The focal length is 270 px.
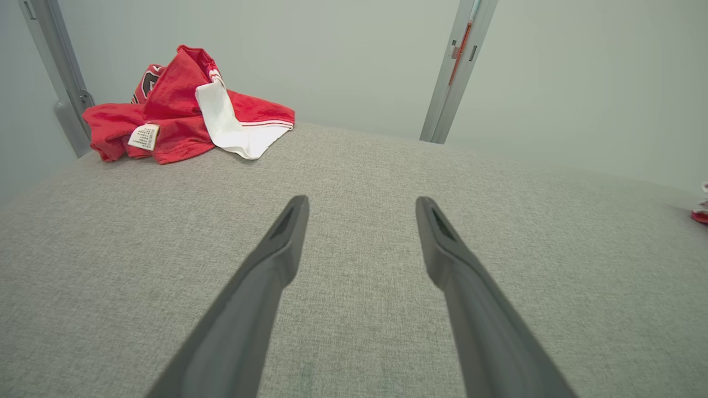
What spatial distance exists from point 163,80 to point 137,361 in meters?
0.276

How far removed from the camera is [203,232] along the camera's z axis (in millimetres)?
225

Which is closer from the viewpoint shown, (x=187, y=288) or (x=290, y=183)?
(x=187, y=288)

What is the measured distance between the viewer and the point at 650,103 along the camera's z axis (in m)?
0.666

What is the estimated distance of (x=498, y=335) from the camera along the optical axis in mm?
55

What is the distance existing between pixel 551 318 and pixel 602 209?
0.773 feet

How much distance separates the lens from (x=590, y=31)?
1.939 ft

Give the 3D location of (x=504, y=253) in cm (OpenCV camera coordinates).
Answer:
(13.9, 5.9, 24.9)

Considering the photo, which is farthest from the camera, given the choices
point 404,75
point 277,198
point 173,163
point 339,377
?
point 404,75

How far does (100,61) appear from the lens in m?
0.694

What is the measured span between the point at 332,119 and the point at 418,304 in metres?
0.630

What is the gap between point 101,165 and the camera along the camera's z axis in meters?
0.290

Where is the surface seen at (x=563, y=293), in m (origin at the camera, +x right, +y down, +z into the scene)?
(0.178, 0.088, 0.224)

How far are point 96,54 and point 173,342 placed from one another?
904 mm

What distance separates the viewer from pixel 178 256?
0.670 ft

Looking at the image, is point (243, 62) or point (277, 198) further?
point (243, 62)

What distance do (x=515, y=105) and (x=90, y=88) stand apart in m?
1.180

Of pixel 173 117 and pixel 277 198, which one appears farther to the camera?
pixel 173 117

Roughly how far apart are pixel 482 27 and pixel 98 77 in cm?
101.6

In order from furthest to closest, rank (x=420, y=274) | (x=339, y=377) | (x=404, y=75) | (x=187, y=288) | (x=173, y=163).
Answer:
1. (x=404, y=75)
2. (x=173, y=163)
3. (x=420, y=274)
4. (x=187, y=288)
5. (x=339, y=377)

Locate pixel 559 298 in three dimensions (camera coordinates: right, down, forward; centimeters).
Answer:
(17.0, 9.0, 21.9)

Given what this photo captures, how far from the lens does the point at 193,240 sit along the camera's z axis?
21.8cm

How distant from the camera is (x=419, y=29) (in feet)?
2.024
